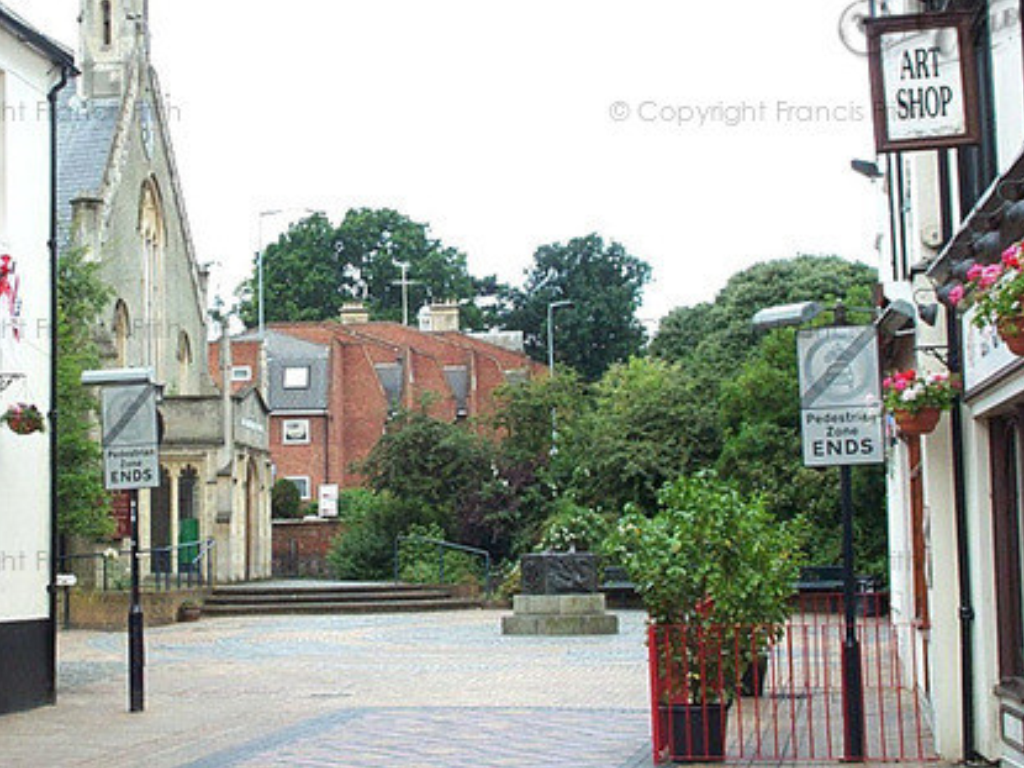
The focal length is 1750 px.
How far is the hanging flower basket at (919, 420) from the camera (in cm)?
1333.6
